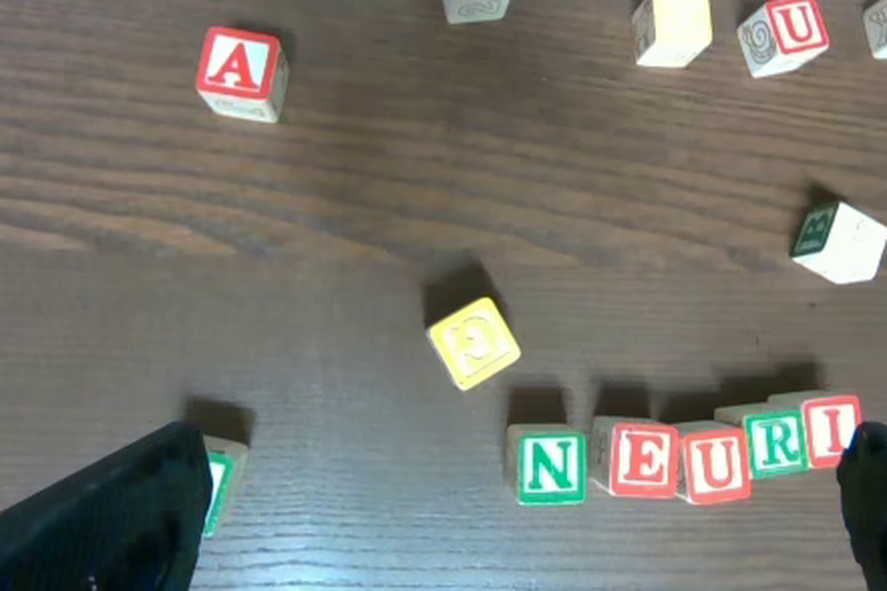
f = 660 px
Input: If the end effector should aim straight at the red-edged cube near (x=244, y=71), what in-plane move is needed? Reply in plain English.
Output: 11.7 cm left and 1.1 cm up, roughly.
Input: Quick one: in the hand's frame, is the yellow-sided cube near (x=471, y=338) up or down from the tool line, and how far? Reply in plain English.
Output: You'd move 9.2 cm down.
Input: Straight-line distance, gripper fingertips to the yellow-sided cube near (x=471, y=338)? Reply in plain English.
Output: approx 18.5 cm
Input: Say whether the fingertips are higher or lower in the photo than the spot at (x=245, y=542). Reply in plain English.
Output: The fingertips are higher in the photo.
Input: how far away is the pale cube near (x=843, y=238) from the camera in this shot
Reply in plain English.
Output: Close to 32.0 cm.
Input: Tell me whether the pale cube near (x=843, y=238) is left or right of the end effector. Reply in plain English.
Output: Going by the photo, right.
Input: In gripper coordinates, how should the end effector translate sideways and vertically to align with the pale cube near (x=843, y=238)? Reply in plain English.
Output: You'd move 16.0 cm right and 7.2 cm down.
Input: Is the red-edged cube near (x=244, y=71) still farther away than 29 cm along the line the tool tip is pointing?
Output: nope
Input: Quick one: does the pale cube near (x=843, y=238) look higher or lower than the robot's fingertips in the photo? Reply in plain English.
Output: In the photo, the pale cube near (x=843, y=238) appears higher than the robot's fingertips.
